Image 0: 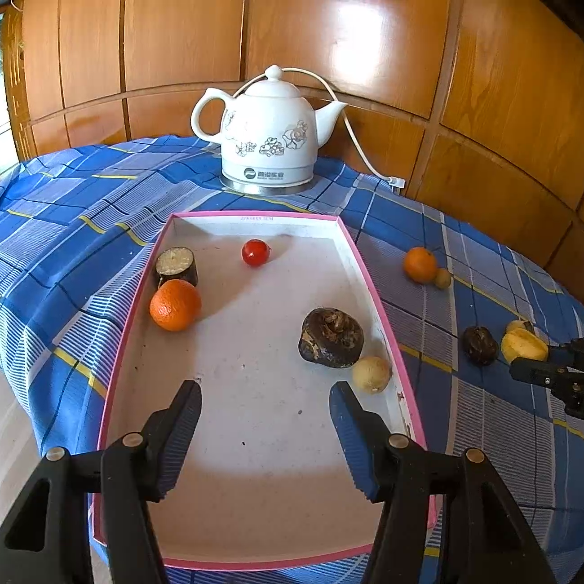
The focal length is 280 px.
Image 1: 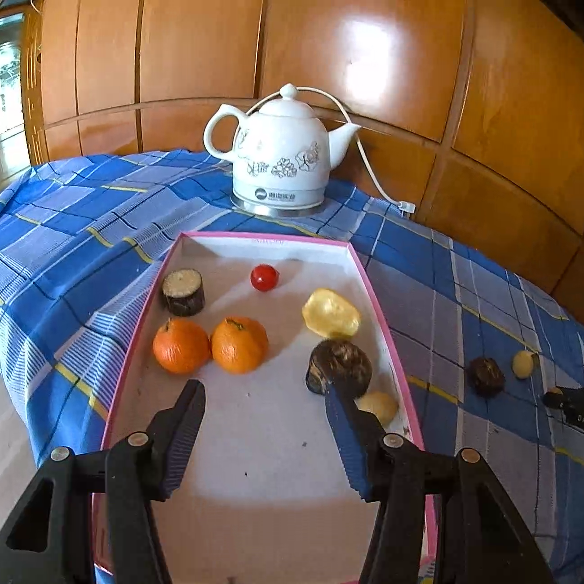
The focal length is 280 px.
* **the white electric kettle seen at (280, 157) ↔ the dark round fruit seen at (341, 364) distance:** 282 mm.
